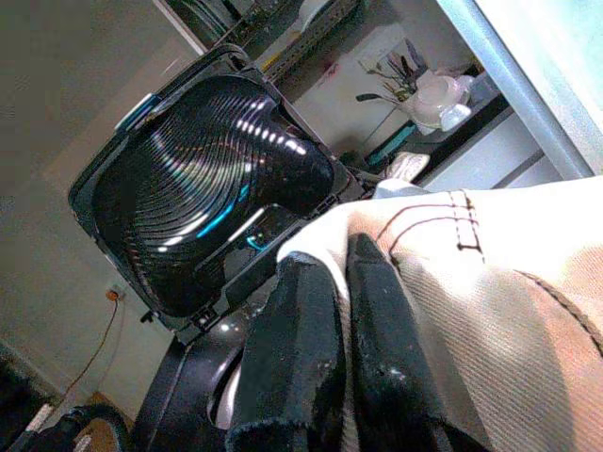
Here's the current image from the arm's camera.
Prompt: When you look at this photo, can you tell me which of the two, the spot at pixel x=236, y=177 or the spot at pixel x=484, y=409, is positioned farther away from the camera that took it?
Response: My answer is the spot at pixel x=236, y=177.

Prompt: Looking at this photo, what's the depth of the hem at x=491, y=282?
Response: About 9.4 centimeters from the camera.

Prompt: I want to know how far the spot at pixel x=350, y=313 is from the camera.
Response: Looks like 7.2 centimeters.

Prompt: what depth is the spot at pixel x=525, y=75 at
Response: Its depth is about 27.3 centimeters.

